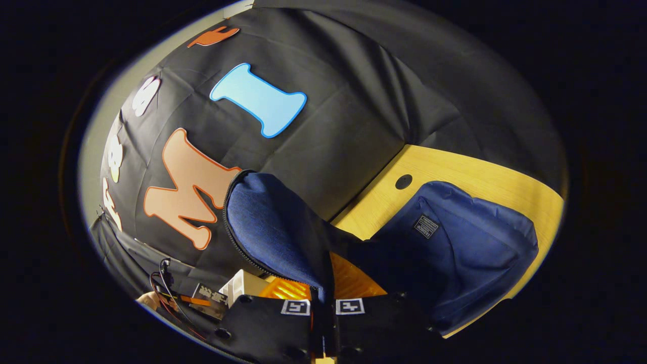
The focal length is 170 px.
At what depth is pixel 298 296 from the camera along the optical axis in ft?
0.246

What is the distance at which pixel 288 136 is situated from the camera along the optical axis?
1.352 ft

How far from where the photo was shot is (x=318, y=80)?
1.229 feet

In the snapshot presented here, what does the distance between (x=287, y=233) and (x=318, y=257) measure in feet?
0.101

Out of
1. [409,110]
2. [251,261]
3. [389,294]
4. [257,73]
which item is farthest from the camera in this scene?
[409,110]

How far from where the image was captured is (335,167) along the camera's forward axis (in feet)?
1.558

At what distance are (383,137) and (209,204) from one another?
1.973ft

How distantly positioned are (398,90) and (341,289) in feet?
1.915

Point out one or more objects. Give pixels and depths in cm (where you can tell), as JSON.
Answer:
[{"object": "yellow wooden table", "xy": [455, 167], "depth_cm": 32.0}, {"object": "white shelf", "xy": [242, 283]}]

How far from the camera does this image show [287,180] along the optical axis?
0.448 meters

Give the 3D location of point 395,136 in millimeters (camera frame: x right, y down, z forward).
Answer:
(243, -192, 489)

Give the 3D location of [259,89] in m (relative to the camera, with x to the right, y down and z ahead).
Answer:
(-0.185, -0.313, 0.356)

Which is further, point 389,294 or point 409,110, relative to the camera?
point 409,110

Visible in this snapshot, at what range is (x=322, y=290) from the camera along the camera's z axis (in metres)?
0.077

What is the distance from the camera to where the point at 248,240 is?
0.090 m

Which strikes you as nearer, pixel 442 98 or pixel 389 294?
pixel 389 294

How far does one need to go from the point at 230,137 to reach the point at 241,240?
0.405m

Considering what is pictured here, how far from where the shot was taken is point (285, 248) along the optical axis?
8.9 centimetres
